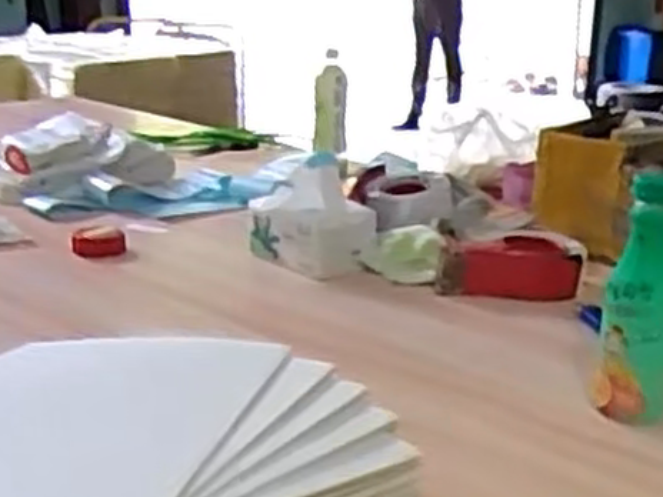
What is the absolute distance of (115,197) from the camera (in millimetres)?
1556

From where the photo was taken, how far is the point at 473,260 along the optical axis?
119.9cm

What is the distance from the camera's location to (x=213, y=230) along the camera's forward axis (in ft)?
4.69

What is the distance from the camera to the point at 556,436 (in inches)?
34.04

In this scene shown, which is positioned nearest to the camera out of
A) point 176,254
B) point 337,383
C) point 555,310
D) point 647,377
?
point 337,383

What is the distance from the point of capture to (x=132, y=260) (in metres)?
1.28

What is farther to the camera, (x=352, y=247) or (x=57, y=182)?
(x=57, y=182)

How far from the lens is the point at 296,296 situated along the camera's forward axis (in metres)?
1.18

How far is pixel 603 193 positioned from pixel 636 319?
19.77 inches

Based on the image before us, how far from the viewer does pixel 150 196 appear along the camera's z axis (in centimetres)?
158.9

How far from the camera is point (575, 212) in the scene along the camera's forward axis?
1359 millimetres

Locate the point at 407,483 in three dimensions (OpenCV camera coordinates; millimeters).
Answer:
(47, 144, 642)

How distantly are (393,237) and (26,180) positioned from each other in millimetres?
597

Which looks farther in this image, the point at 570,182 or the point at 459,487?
the point at 570,182

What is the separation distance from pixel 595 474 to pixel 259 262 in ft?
1.99

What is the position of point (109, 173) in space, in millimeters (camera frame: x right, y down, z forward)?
(-336, -113, 1607)

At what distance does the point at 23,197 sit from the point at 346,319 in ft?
2.07

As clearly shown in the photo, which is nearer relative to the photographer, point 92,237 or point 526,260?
point 526,260

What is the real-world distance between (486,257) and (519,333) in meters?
0.12

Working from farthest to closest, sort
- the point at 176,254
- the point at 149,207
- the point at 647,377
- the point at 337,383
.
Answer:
the point at 149,207 → the point at 176,254 → the point at 647,377 → the point at 337,383

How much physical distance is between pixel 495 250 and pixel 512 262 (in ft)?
0.08

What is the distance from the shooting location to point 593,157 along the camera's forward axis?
1.33m

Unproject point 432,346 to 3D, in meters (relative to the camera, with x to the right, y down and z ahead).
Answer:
(0.102, 0.099, 1.068)
